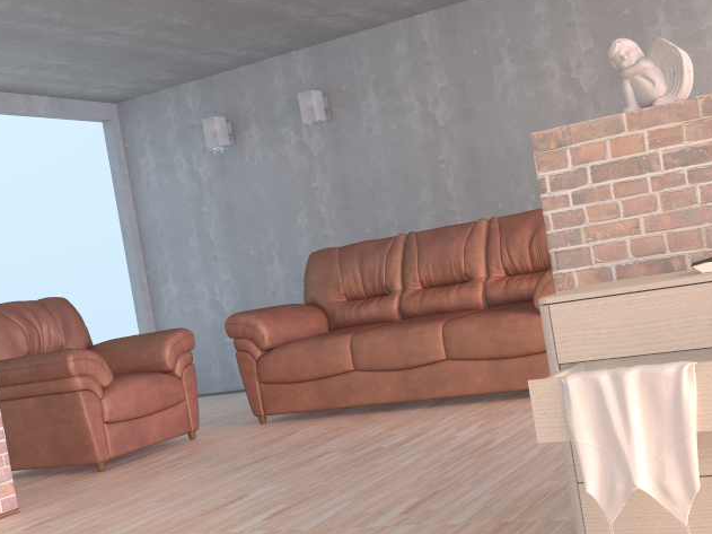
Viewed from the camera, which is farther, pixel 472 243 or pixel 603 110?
pixel 603 110

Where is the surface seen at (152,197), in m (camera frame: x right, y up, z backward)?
(-1.64, 0.56, -8.30)

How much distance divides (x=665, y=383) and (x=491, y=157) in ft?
16.0

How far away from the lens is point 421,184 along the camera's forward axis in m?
7.06

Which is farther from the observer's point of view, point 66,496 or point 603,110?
point 603,110

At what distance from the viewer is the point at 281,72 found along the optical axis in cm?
759

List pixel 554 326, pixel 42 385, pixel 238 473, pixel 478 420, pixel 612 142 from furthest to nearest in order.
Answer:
pixel 42 385 > pixel 478 420 > pixel 238 473 > pixel 612 142 > pixel 554 326

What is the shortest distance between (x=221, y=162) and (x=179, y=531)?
4889 mm

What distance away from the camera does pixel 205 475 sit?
436cm

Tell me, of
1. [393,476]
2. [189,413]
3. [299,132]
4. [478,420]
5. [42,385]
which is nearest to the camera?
[393,476]

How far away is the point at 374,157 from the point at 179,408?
2554 mm

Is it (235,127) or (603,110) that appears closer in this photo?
(603,110)

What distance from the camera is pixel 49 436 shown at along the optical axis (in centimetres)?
509

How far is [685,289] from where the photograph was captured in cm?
218

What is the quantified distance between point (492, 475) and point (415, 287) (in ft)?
8.83

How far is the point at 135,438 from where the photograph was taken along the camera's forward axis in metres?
5.21

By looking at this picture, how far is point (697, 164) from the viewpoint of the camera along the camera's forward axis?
2.59 m

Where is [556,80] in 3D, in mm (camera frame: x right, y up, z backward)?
(1315, 1219, -6512)

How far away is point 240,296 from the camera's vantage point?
26.0ft

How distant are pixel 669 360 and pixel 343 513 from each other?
128 cm

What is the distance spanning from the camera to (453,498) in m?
3.11

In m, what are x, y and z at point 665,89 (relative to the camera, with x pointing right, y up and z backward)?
(0.84, 0.48, -2.67)

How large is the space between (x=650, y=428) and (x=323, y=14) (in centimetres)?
506
